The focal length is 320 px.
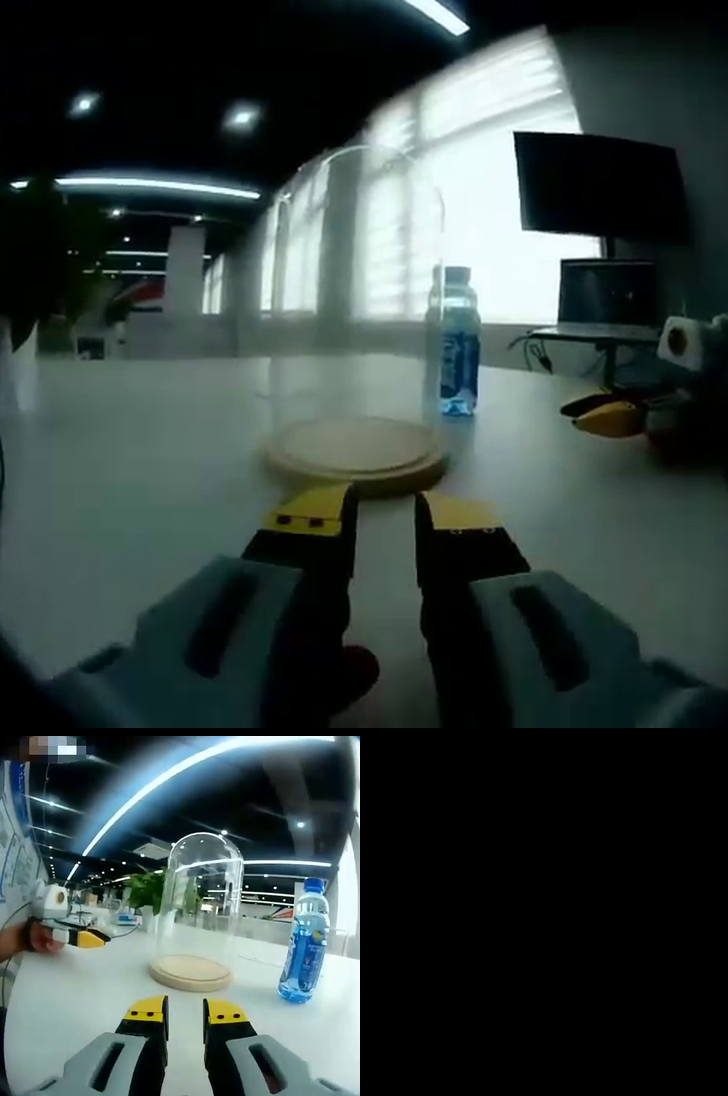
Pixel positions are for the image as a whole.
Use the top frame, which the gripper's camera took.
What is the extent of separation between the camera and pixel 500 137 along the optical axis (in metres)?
1.276

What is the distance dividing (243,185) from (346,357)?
13.822ft

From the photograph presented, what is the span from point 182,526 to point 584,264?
3.991 ft

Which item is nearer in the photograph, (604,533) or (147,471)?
(604,533)

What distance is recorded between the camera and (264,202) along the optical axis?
3763 mm

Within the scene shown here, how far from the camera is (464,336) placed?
427mm

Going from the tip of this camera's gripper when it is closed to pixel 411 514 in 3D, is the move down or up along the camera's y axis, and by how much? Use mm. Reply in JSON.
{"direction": "down", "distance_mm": 60}

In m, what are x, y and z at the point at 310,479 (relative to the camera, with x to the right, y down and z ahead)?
(-0.043, 0.090, 0.238)

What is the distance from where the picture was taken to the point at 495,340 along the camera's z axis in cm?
151.3

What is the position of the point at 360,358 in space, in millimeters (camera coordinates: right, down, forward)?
(-3, -4, 231)

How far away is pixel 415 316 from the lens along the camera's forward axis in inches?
9.41

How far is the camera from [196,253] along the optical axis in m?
4.259

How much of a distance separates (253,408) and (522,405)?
0.466 meters

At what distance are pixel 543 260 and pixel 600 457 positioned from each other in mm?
1220

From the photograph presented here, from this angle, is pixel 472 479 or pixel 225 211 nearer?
pixel 472 479

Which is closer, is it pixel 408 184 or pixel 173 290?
pixel 408 184

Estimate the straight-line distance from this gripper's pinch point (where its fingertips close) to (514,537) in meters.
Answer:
0.113

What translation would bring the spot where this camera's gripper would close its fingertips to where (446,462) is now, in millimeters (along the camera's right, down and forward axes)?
(63, 45, 161)

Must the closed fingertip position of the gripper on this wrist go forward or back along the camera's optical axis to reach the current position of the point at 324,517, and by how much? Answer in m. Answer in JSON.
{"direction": "back", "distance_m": 0.030}

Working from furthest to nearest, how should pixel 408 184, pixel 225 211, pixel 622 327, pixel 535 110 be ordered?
pixel 225 211
pixel 535 110
pixel 622 327
pixel 408 184

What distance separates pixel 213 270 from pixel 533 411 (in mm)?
5197

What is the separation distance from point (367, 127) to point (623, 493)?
114.27 inches

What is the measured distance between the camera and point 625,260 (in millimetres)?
760

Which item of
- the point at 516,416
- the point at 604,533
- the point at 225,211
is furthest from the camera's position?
the point at 225,211

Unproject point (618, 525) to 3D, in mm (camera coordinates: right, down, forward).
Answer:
(171, 116, 150)

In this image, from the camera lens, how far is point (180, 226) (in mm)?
4044

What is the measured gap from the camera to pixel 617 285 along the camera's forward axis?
2.619ft
